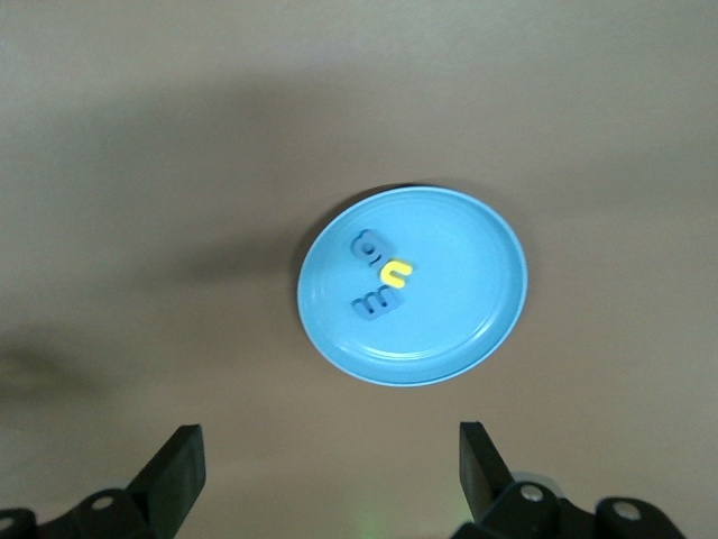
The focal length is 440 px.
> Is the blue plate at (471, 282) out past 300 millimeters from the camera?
Yes.
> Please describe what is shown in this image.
The image shows a round plate holding three small letter-shaped pieces on a plain, light brownish surface, with two dark gripper fingers visible at the bottom edge.
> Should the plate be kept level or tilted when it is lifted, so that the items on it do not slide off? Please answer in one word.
Level
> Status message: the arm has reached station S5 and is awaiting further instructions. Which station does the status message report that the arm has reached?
Station S5
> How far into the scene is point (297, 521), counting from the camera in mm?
551 millimeters.
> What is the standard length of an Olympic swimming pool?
50 metres
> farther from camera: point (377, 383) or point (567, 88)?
Point (377, 383).
